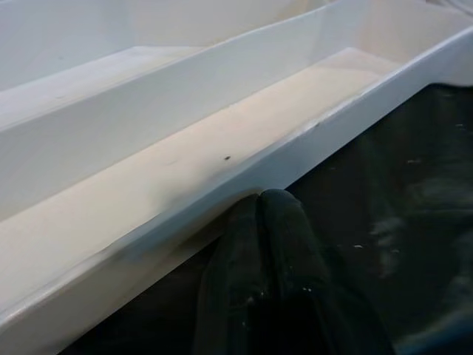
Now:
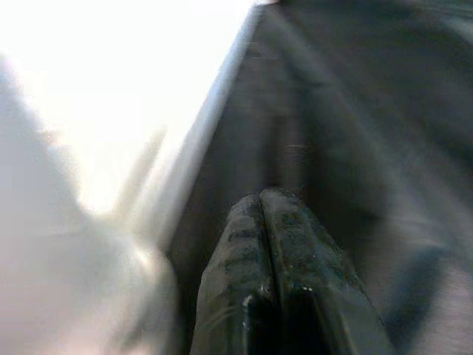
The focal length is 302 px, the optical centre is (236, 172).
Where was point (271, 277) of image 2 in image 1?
on the gripper
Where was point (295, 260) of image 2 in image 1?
on the gripper
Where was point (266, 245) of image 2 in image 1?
on the gripper
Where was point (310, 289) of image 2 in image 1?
on the gripper
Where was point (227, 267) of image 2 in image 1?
on the gripper
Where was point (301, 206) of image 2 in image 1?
on the gripper
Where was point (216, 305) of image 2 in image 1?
on the gripper
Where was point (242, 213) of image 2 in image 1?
on the gripper
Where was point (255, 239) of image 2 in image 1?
on the gripper
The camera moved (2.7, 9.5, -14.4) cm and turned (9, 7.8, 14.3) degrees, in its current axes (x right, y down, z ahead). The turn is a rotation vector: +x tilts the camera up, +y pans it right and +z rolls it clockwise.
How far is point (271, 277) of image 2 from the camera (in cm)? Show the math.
In image 1: it moves with the camera, so can't triangulate
Depth by eye ≈ 6.0 cm
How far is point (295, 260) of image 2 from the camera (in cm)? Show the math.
In image 1: it moves with the camera, so can't triangulate
Depth by eye ≈ 6.0 cm
